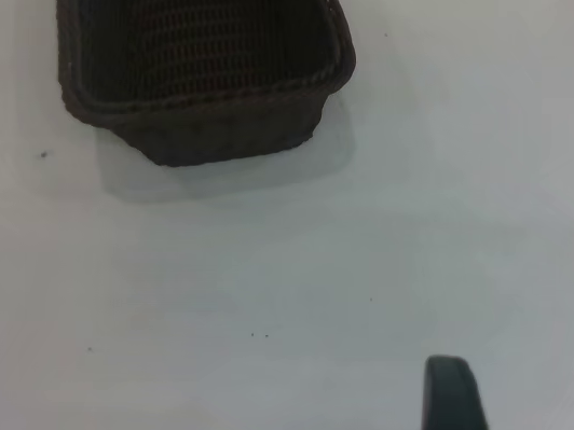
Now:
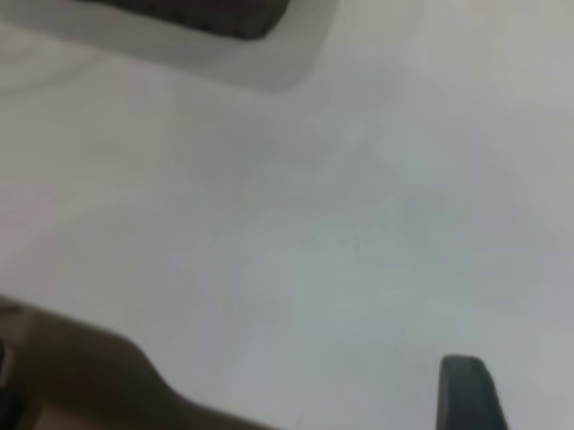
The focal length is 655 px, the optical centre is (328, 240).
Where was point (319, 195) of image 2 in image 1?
[218, 296]
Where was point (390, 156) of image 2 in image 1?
[277, 246]
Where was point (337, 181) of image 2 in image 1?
[232, 279]
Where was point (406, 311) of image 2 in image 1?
[322, 387]
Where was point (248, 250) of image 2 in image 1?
[157, 365]
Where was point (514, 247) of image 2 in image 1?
[408, 303]
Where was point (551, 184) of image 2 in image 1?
[428, 240]
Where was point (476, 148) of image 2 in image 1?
[354, 222]
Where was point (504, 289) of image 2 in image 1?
[408, 344]
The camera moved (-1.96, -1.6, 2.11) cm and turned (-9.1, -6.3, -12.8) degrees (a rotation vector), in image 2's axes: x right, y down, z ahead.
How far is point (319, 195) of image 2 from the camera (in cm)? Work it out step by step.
Match in image 1: (218, 296)
Lens distortion: small
With the camera's turn undone = (218, 296) rotated by (9.1, 6.3, 12.8) degrees = (292, 175)
Disparity in x = 292 - 319 = -27 px
Pixels from centre = 292 - 328 = -36 px
Depth = (focal length × move right - pixels from centre × move ahead) / disparity = (655 × (-1.96) - (-36) × 2.11) / (-27) = (-1283.8 - (-75.96)) / (-27) = -1207.84 / (-27) = 44.7 cm
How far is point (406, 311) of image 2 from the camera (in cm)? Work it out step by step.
Match in image 1: (322, 387)
Lens distortion: small
With the camera's turn undone = (322, 387) rotated by (9.1, 6.3, 12.8) degrees = (373, 285)
Disparity in x = 373 - 406 = -33 px
Pixels from centre = 373 - 328 = 45 px
Depth = (focal length × move right - pixels from centre × move ahead) / disparity = (655 × (-1.96) - 45 × 2.11) / (-33) = (-1283.8 - 94.95) / (-33) = -1378.75 / (-33) = 41.8 cm
